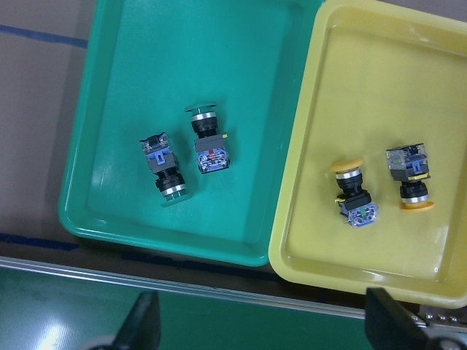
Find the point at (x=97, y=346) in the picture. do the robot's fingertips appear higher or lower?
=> Higher
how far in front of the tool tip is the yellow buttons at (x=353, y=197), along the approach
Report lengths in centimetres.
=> ~22.6 cm
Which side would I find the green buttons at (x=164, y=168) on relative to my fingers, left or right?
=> Left
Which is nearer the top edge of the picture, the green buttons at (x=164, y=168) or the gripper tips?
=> The green buttons at (x=164, y=168)
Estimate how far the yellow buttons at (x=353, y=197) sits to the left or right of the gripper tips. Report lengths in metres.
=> Right: 0.121 m
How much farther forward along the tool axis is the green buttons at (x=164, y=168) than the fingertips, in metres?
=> ~0.208 m
